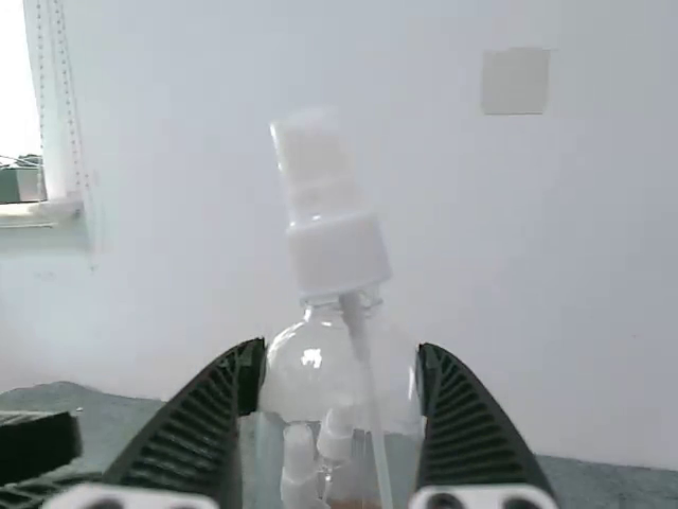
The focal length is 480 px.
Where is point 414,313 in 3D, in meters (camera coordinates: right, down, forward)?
(0.070, 0.062, 0.507)

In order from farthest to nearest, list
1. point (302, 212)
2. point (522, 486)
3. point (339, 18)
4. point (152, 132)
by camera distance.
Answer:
point (152, 132) > point (339, 18) > point (302, 212) > point (522, 486)

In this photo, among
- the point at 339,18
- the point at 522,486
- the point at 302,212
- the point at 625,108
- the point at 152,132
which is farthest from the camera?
the point at 152,132

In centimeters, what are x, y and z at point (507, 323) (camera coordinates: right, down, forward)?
(15.9, 6.8, 47.7)

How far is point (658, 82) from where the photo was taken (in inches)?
15.79

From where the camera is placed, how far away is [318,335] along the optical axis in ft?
0.348

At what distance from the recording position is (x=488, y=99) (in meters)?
0.447

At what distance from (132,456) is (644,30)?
1.572 ft

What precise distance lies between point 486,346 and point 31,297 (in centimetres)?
64.3

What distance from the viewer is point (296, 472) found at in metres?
0.108

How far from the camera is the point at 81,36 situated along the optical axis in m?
0.593

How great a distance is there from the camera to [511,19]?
1.409 feet

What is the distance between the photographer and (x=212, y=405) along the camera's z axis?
95 mm

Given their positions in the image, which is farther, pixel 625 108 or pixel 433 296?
pixel 433 296

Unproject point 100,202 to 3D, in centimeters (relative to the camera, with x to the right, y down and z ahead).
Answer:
(-32.4, -7.0, 62.5)

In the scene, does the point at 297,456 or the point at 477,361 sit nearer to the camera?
the point at 297,456

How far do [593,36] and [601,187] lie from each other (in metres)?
0.129

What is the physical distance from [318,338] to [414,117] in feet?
1.327

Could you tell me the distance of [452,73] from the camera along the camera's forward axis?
1.488ft

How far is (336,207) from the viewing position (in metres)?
0.100

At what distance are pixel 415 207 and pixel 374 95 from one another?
0.119 meters

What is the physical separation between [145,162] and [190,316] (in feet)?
0.650

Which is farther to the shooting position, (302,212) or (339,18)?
(339,18)
